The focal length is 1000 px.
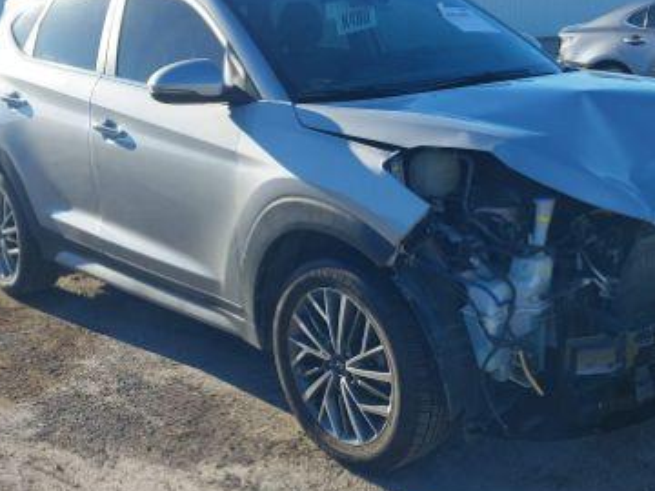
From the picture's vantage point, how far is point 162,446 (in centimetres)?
411

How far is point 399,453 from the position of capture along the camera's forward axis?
3546 mm

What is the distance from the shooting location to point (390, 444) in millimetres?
3552

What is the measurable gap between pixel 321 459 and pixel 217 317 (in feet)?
2.59

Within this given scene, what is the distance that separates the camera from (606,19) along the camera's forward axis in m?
11.1

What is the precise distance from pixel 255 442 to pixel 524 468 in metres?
1.08

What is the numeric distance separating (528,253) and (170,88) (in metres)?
1.54

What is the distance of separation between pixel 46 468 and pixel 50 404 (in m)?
0.62

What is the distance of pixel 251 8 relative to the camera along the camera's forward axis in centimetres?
429

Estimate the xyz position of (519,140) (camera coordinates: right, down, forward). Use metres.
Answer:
(0.64, -0.35, 3.29)

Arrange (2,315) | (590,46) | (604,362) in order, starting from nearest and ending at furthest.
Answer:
(604,362) < (2,315) < (590,46)

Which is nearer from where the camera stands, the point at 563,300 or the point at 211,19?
the point at 563,300

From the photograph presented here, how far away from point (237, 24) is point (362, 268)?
4.27 feet

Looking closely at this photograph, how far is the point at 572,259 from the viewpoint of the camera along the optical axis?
11.2 feet

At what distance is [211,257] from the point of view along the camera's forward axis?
4224 millimetres

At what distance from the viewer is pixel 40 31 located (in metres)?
5.59

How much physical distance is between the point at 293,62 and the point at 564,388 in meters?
1.73

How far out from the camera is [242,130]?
3.96m

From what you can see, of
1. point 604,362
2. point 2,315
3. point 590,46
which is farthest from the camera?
point 590,46

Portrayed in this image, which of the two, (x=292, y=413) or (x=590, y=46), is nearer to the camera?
(x=292, y=413)

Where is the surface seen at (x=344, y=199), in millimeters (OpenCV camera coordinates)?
(61, -162, 3493)

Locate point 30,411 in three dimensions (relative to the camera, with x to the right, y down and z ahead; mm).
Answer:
(-1313, 735, 4516)
